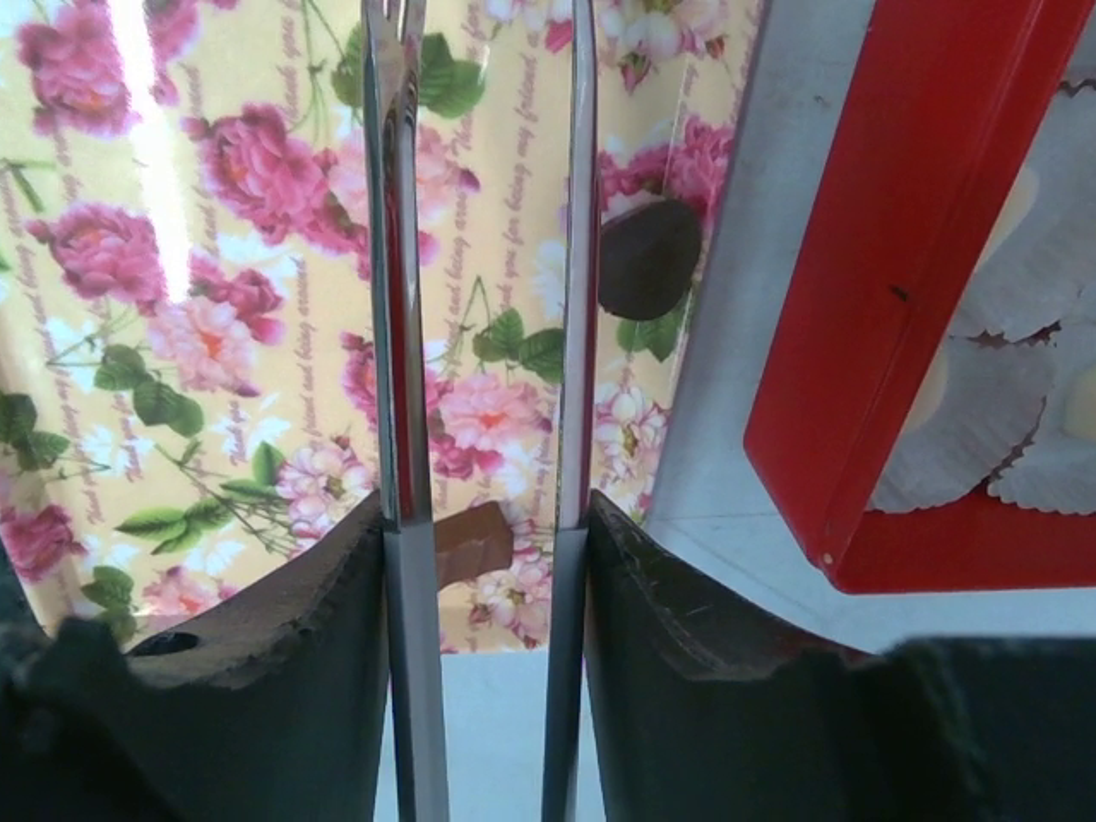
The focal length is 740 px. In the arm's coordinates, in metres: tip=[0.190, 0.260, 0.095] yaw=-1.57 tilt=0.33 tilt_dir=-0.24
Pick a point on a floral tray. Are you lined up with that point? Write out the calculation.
Floral tray: at (100, 153)
Spot straight below the gripper: (463, 319)
Gap right in the image ~ -0.092 m
Gap up in the image ~ 0.052 m
Image right, in the arm's axes = (cos(yaw), sin(yaw)) = (cos(-1.57), sin(-1.57)) = (0.001, -1.000)
Image up, in the arm's axes = (-sin(yaw), cos(yaw)) = (1.000, 0.001)
Move = gap right * image right + gap up * image up = -0.092 * (0.001, -1.000) + 0.052 * (1.000, 0.001) = (0.052, 0.092) m
Target = tip + move = (0.190, 0.260) + (0.052, 0.092) = (0.242, 0.352) m
Distance to move = sqrt(0.052**2 + 0.092**2) = 0.106 m
Lined up (within 0.02 m)? 0.106 >= 0.02, so no
